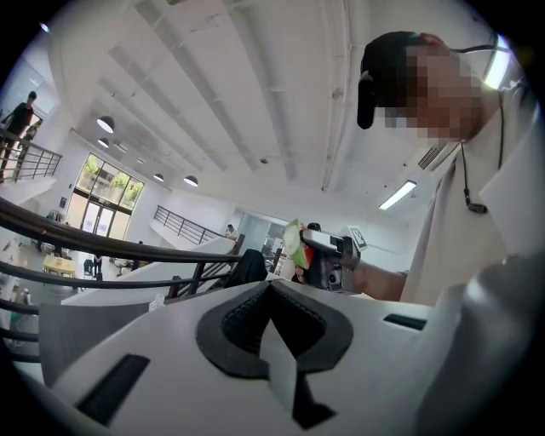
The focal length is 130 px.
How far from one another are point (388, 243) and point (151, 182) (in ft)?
32.741

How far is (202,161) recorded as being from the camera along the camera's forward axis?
465.6 centimetres

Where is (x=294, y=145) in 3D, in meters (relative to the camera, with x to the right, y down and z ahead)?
(0.585, -1.720, 2.814)

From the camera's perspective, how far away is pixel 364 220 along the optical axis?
127.58 inches

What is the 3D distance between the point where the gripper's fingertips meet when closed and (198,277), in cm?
104.1

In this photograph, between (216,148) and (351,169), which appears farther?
(216,148)

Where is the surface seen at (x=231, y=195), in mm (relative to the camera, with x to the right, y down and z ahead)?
(-1471, -826, 4767)

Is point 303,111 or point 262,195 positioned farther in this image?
point 262,195

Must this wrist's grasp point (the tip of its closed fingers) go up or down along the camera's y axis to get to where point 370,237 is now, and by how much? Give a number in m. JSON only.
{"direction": "down", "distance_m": 0.512}

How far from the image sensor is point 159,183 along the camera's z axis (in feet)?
17.590

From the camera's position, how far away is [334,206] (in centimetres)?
362.2

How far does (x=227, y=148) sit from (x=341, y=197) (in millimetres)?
3876

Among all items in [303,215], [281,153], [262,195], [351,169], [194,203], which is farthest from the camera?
[194,203]

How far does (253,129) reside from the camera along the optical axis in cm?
280.1

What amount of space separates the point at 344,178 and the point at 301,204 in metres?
1.491

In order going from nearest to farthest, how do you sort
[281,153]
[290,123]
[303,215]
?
1. [290,123]
2. [281,153]
3. [303,215]

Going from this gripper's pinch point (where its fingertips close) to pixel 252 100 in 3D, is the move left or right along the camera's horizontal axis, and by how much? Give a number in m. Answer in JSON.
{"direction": "left", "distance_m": 0.352}

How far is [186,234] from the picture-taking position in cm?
474.6

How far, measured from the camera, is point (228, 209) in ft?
15.609

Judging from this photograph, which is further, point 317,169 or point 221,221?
point 221,221

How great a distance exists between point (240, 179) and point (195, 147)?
6.706 ft

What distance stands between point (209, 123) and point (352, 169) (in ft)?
12.508

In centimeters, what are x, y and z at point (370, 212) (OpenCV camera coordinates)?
(298.0, -13.4, 322.3)

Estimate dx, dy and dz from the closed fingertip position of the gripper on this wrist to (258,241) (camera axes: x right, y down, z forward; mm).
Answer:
(-507, 1032, 5511)

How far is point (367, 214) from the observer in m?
3.249

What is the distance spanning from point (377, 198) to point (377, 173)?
1.019 meters

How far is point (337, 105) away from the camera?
1.374m
